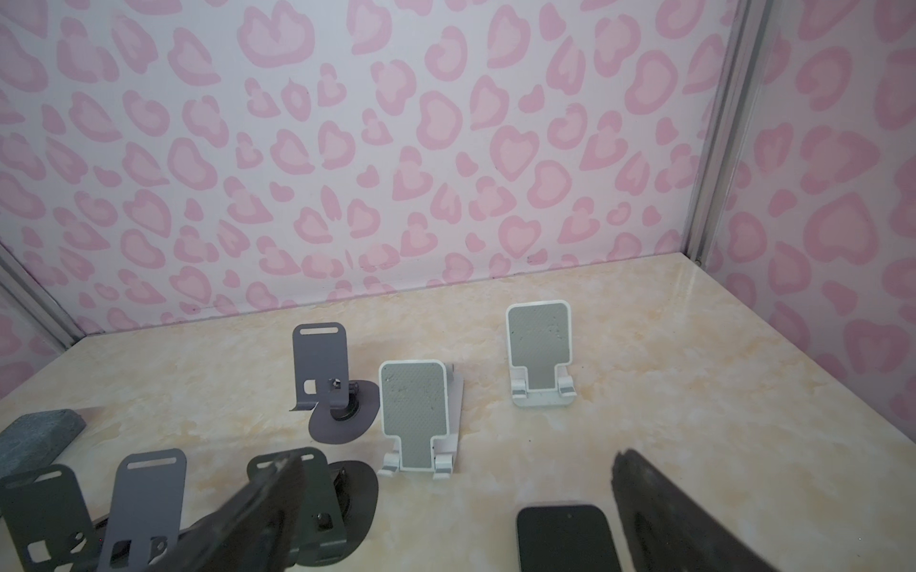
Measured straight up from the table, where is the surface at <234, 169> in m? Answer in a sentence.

It's 0.224 metres up.

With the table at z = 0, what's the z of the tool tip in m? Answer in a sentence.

The drop is 0.210 metres.

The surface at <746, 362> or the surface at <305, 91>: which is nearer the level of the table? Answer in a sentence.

The surface at <746, 362> is lower.

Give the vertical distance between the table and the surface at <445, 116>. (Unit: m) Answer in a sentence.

Its height is 0.244 metres.

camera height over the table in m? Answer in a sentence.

The camera is at 0.302 metres.

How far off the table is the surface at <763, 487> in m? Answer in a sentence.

Its height is 0.000 metres.

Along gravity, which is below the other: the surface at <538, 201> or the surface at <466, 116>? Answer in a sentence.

It's the surface at <538, 201>.

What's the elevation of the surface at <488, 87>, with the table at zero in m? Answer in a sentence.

Its height is 0.269 metres.

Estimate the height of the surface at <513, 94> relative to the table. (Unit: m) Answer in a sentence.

It's 0.256 metres up.

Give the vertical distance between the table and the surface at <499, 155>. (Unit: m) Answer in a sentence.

It's 0.182 metres up.

